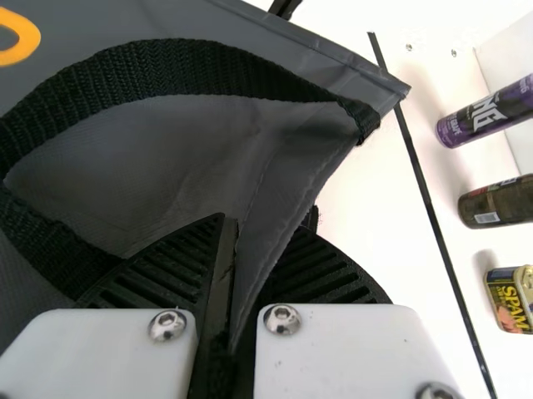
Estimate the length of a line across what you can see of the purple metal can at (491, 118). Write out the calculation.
Actual size ≈ 5.5 cm
Endpoints: (481, 99), (498, 131)
Size in pixels = √((498 - 481)² + (131 - 99)²) = 36 px
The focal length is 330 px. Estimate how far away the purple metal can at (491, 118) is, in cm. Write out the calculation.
Depth = focal length × actual size / size in pixels = 330 × 5.5 / 36 = 50.4 cm
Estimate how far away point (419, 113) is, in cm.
53.9
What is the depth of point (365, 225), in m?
0.424
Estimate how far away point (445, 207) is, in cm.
50.7
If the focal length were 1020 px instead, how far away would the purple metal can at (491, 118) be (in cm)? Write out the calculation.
Depth = focal length × actual size / size in pixels = 1020 × 5.5 / 36 = 155.8 cm
